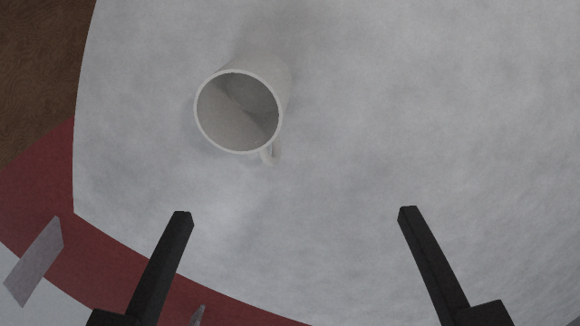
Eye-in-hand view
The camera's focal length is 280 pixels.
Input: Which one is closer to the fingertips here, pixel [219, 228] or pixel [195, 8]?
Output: Pixel [195, 8].
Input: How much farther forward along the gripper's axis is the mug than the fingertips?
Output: 21.1 cm.
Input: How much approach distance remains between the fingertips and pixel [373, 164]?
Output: 20.7 cm.
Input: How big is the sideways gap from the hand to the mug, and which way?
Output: Left: 5.5 cm.
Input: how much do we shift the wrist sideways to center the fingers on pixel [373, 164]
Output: Right: 10.5 cm.
